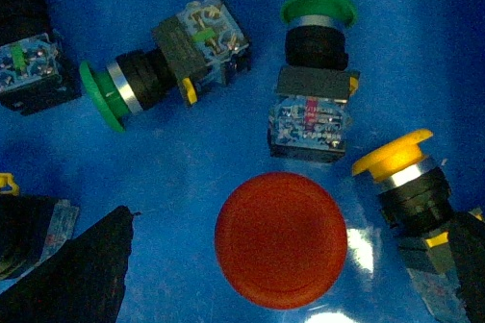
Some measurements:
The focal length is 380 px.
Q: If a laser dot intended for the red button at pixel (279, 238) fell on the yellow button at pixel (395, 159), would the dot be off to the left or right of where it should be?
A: right
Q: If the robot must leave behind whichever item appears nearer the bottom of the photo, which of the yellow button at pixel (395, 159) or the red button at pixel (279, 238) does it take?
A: the yellow button
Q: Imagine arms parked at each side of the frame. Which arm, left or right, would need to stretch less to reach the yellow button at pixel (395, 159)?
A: right
